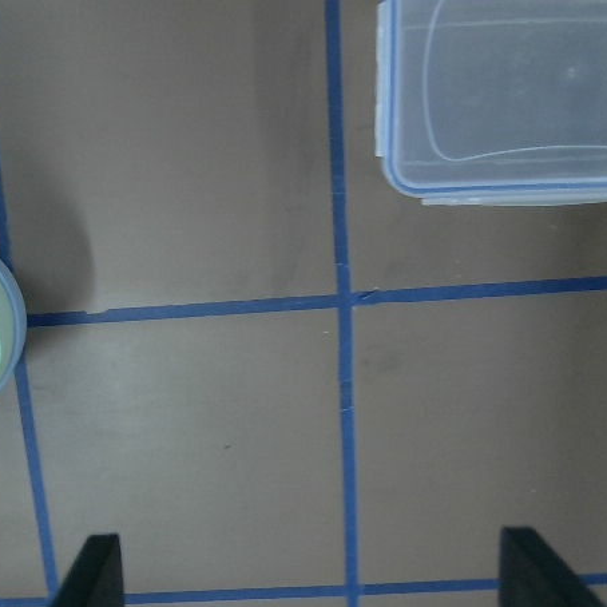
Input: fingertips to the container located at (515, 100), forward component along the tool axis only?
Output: 21.7 centimetres in the pointing direction.
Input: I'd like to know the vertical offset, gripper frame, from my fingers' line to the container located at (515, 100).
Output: You need 16.2 centimetres up.
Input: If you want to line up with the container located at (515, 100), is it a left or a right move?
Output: That's right.
